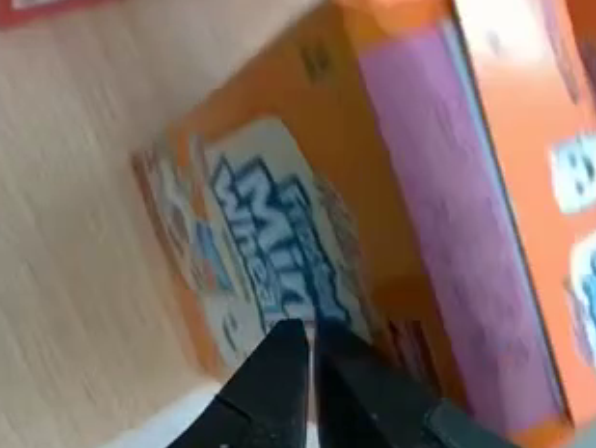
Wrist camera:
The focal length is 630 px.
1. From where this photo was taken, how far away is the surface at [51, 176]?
176 millimetres
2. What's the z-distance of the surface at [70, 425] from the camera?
172 millimetres
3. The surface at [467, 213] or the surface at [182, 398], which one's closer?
the surface at [467, 213]
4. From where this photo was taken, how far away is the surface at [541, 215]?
87 millimetres
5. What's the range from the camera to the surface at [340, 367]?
85 millimetres
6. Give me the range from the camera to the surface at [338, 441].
85 millimetres
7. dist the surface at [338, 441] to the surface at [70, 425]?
116 millimetres
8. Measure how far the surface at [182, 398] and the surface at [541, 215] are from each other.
133 millimetres
